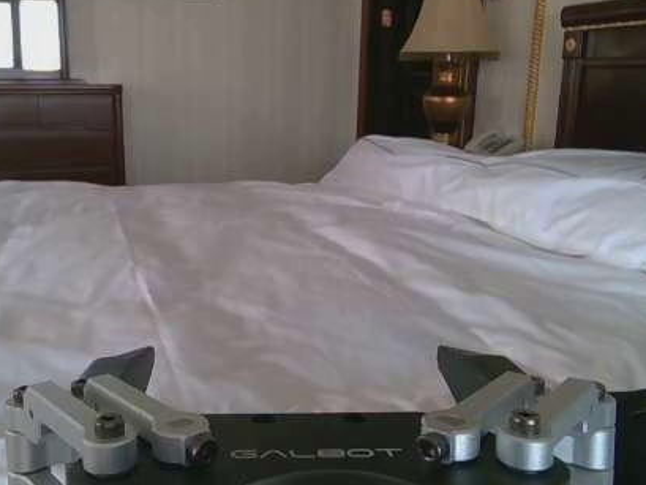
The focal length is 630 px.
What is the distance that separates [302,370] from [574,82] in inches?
82.81

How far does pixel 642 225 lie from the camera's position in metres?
1.031

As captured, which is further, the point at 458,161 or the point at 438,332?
the point at 458,161

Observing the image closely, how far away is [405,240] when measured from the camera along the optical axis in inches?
44.89

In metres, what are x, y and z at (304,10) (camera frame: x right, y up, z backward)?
(-0.116, 1.421, -3.769)

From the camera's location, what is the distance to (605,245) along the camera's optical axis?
42.11 inches

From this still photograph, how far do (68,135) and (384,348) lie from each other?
8.610 feet

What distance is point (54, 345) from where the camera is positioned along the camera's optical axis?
0.672 m

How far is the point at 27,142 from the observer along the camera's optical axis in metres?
2.855

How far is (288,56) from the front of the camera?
12.462 feet

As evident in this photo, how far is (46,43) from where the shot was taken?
3161 mm

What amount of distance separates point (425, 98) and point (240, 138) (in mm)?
1340

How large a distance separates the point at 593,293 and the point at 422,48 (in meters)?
1.963

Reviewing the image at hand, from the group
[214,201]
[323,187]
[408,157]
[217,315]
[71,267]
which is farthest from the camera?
[323,187]

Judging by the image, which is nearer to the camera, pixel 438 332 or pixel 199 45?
pixel 438 332

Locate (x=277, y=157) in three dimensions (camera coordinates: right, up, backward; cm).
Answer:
(-29.1, 53.9, -392.5)

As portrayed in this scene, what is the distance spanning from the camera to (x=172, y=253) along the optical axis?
1032mm

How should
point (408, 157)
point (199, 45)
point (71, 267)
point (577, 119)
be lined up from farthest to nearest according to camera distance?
point (199, 45)
point (577, 119)
point (408, 157)
point (71, 267)

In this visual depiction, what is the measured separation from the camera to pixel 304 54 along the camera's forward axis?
3.840 m

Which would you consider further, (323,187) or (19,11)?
(19,11)

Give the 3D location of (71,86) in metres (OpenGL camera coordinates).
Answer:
(-1.212, 0.756, -2.892)

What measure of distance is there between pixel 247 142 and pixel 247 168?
0.516 feet

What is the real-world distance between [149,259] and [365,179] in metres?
0.922
